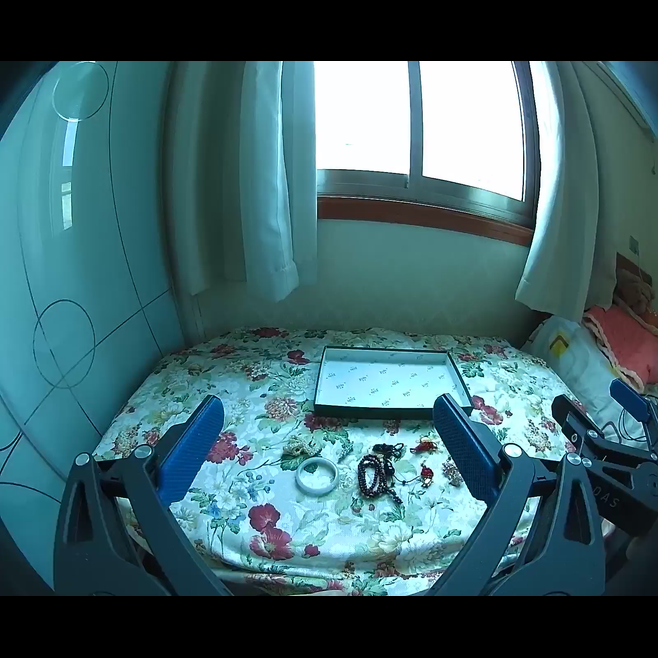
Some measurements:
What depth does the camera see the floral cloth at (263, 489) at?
Estimated at 13.2 inches.

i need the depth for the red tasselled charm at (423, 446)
Close to 15.8 inches.

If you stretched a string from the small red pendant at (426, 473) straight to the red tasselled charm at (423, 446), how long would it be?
2.2 inches or so.

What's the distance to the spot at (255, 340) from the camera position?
The camera is 30.5 inches from the spot at (255, 340).

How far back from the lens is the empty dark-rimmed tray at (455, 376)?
The depth is 22.0 inches.

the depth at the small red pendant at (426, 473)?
The depth is 13.9 inches.

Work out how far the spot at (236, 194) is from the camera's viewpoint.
25.1 inches from the camera.

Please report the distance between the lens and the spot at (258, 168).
Estimated at 18.8 inches.

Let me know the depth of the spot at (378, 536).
10.3 inches.

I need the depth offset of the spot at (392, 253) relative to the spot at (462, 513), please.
By about 19.5 inches.

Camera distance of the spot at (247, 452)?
About 15.6 inches from the camera.

